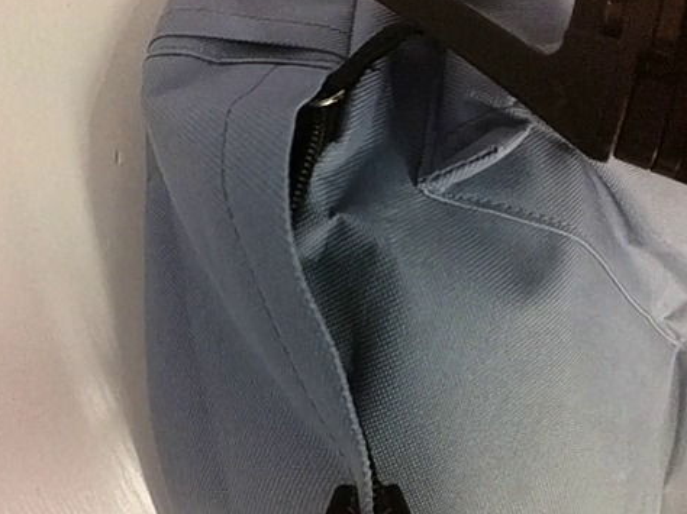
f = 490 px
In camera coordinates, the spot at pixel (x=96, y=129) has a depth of 15.7cm.
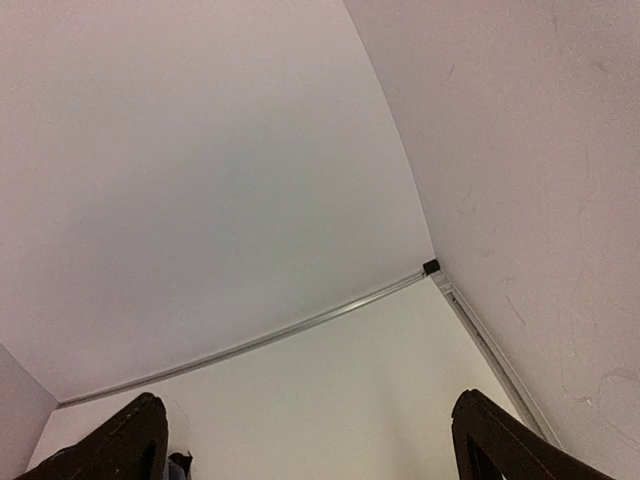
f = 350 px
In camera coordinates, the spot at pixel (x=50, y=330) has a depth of 66.6cm.
